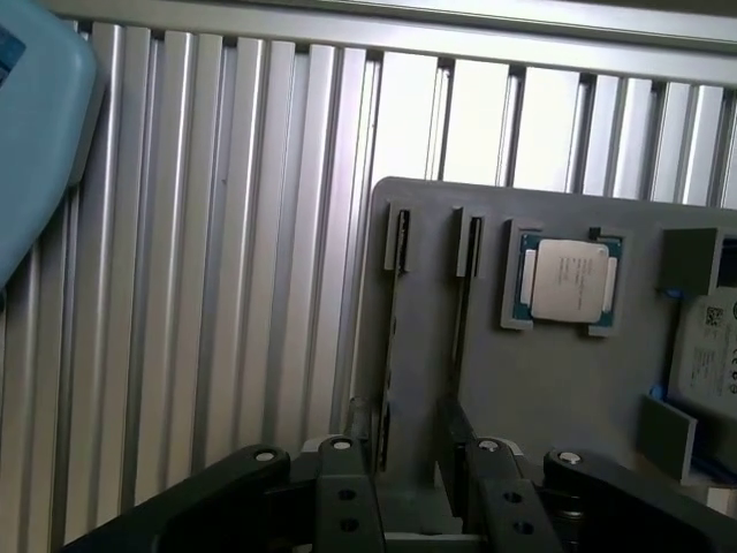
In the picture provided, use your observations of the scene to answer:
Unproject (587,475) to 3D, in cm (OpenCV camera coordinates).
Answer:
(4.6, 4.0, 9.4)

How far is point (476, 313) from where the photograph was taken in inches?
9.81

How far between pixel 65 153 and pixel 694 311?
12.83 inches

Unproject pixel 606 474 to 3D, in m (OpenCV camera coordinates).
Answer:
(0.050, 0.040, 0.094)

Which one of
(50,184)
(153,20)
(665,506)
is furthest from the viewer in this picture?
(153,20)

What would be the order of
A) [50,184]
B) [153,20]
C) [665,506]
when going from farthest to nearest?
[153,20], [50,184], [665,506]

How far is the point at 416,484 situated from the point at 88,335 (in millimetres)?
205

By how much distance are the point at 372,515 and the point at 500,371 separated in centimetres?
18.8

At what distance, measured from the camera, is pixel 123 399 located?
25.9 centimetres

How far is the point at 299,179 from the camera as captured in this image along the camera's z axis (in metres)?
0.254

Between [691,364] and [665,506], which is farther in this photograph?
[691,364]

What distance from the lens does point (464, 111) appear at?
251mm

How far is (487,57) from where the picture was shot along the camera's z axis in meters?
0.249

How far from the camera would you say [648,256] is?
247mm

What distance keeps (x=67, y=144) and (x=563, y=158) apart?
10.15 inches

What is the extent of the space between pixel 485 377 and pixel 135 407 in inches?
7.96

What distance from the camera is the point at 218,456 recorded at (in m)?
0.260

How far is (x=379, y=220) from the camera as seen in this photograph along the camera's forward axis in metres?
0.249

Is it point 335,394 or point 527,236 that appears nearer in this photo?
point 527,236

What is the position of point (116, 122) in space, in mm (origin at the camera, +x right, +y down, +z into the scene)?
(-140, -89, 251)

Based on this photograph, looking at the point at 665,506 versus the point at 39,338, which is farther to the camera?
the point at 39,338

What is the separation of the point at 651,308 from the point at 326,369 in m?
0.184

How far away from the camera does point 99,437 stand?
0.261 meters
